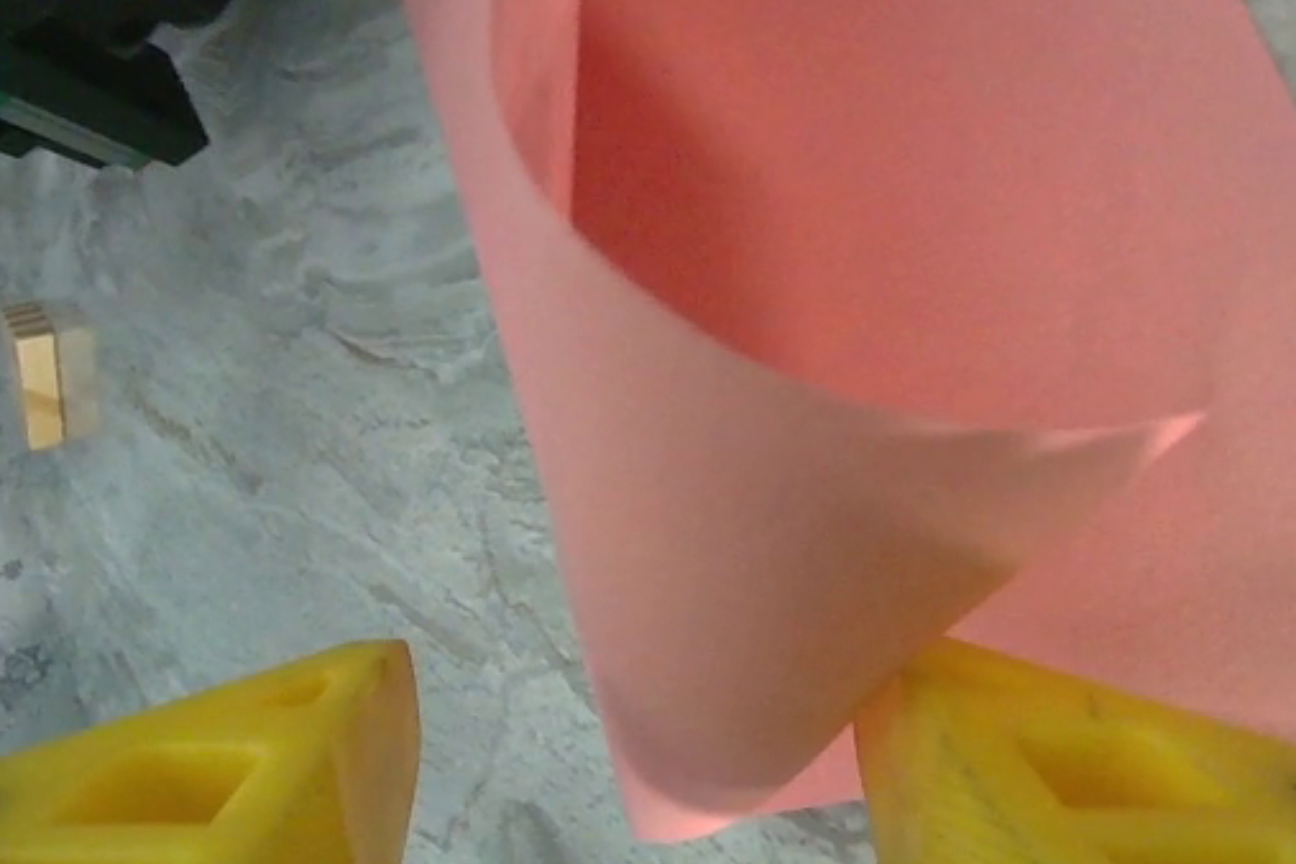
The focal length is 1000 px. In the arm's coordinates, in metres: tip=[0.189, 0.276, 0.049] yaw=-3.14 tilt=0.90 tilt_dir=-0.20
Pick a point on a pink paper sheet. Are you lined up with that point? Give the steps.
Pink paper sheet: pixel (898, 190)
Where the gripper would land if lowered straight down: (686, 659)
Gap right in the image ≈ 0.001 m
Gap up in the image ≈ 0.043 m
Image right, in the arm's axes = (cos(yaw), sin(yaw)) = (cos(-3.14), sin(-3.14)) = (-1.000, -0.002)
Image up, in the arm's axes = (-sin(yaw), cos(yaw)) = (0.002, -1.000)
Move = gap right × image right + gap up × image up = 0.001 × (-1.000, -0.002) + 0.043 × (0.002, -1.000) = (-0.001, -0.043) m
New position = tip + move = (0.189, 0.276) + (-0.001, -0.043) = (0.188, 0.233) m
Length of the move = √((-0.001)² + (-0.043)²) = 0.043 m
Lined up (within 0.02 m)? 0.043 ≥ 0.02, so no
